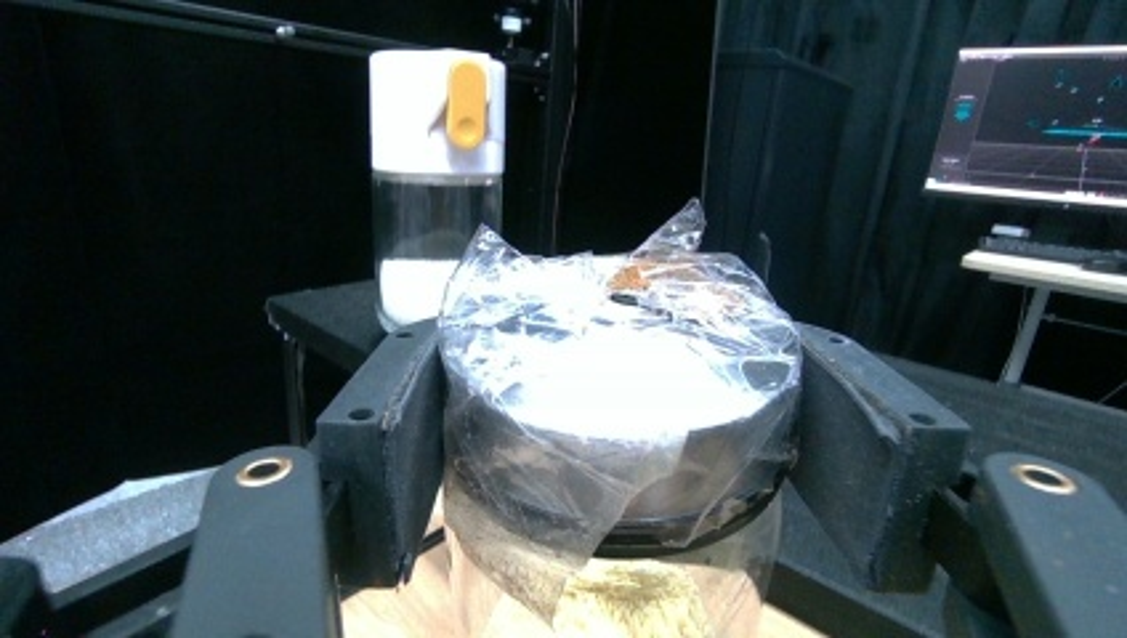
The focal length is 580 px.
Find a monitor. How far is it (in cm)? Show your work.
Pixel: (1029, 144)
Endpoints: (1025, 49), (1025, 203)
Span in the image = 203 − 49 = 154 px
Actual span ≈ 36.1 cm
Depth = focal length × actual span / span in the image = 580 × 36.1 / 154 = 136.0 cm
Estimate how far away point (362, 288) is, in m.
0.37
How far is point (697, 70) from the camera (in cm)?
129.3
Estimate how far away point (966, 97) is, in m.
1.44
